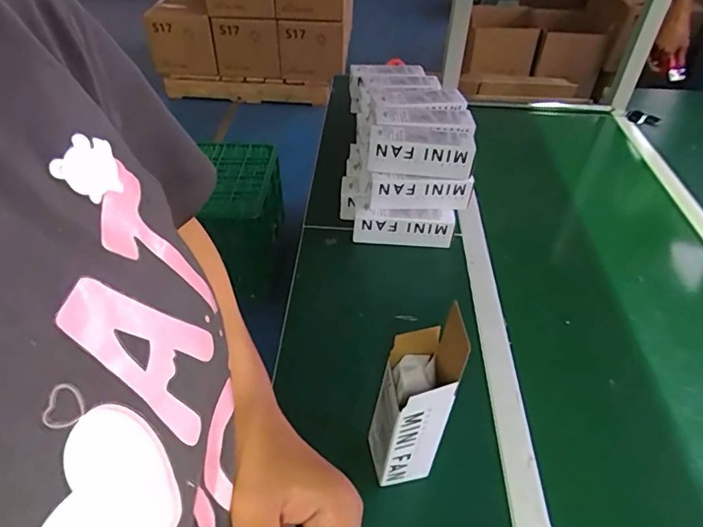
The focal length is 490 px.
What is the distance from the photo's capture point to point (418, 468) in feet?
1.887

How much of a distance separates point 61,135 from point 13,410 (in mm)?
104

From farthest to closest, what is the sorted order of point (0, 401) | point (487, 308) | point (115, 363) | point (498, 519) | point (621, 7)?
point (621, 7) > point (487, 308) > point (498, 519) > point (115, 363) > point (0, 401)

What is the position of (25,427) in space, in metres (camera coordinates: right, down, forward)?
(-0.101, 0.050, 0.149)

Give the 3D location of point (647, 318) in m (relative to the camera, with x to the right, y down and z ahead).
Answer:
(0.492, 0.091, 0.827)

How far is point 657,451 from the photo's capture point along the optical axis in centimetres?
62.1

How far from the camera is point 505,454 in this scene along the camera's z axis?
0.617 m

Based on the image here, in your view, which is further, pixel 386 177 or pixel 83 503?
pixel 386 177

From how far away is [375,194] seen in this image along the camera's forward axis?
86.2 cm

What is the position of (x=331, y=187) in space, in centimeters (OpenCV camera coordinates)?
(-6.1, -23.7, 153.2)

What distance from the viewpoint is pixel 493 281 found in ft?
2.733

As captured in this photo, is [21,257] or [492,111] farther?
[492,111]

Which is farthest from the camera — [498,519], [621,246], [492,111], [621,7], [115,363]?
[621,7]

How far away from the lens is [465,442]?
2.193 feet

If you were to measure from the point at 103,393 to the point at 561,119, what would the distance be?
141.9 cm

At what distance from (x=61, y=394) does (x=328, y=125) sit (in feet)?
4.421

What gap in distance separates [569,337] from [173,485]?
70.4 centimetres

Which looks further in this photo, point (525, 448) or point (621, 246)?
point (621, 246)

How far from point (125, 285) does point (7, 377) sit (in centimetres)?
5.1

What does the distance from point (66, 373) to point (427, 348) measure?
1.270ft

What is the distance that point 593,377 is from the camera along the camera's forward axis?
70.3cm

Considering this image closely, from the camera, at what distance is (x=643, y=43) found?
1.396 meters

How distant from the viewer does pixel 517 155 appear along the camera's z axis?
1409mm
